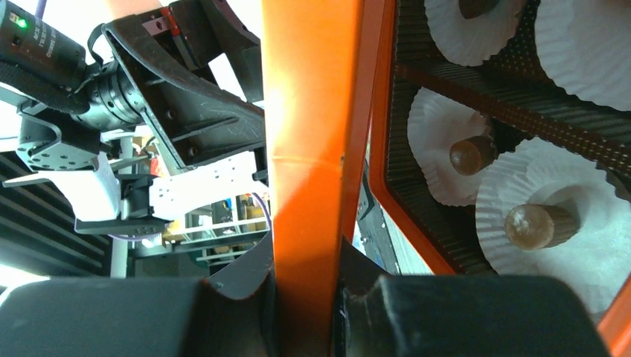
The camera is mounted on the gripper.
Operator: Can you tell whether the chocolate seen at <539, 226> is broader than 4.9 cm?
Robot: No.
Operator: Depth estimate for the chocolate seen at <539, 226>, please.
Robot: Approximately 16.1 cm.
